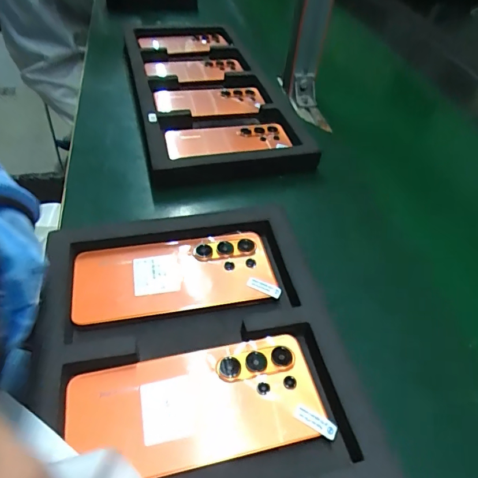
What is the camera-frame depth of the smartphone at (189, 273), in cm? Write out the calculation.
Edges: (72, 290), (270, 262)
Physical span across the line of sight ≈ 17.5 cm
Apparent span = √((270 - 72)² + (290 - 262)²) = 200 px
Focal length ≈ 400 px
Depth = focal length × physical span / apparent span = 400 × 17.5 / 200 = 35.0 cm
